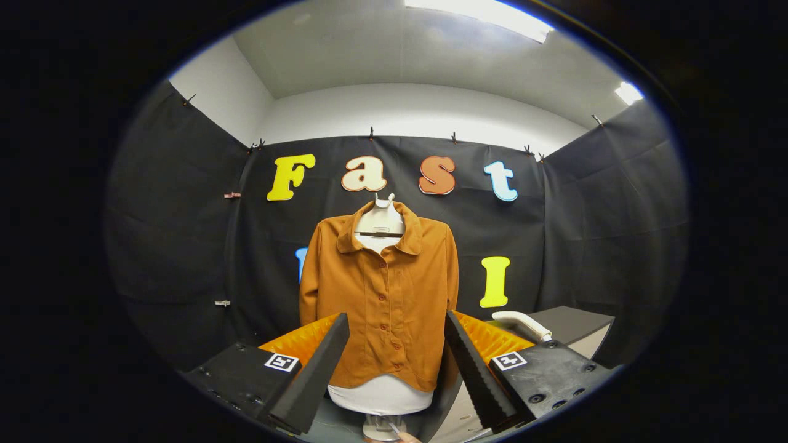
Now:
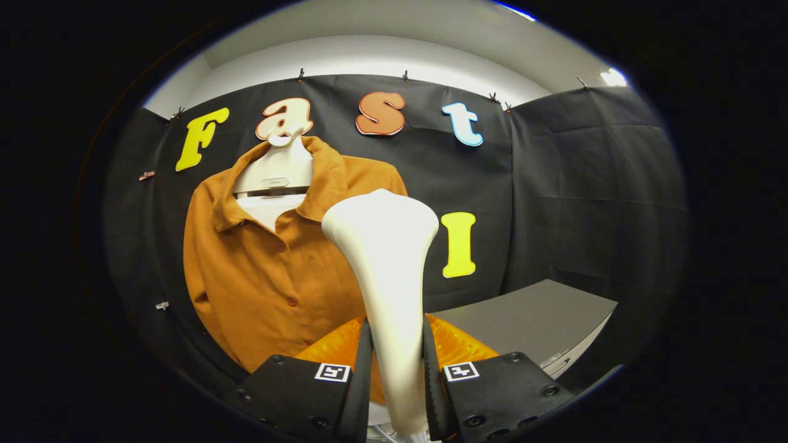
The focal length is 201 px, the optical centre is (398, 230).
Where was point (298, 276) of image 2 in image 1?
[389, 282]
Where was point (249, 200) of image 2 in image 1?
[362, 237]
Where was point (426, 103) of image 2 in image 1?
[471, 163]
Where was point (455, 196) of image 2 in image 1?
[494, 244]
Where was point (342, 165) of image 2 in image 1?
[419, 223]
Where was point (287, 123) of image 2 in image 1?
[367, 179]
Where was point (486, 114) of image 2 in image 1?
[521, 168]
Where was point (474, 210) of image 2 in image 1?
[509, 255]
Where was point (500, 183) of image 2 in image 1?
[533, 231]
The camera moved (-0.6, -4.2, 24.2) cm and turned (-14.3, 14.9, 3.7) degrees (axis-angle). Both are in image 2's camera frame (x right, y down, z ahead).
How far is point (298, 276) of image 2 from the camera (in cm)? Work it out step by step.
Same point in image 1: (389, 282)
Lens distortion: too large to triangulate
Depth ≈ 25.2 cm
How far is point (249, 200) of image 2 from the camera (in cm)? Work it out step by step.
Same point in image 1: (362, 237)
Lens distortion: too large to triangulate
Depth ≈ 24.2 cm
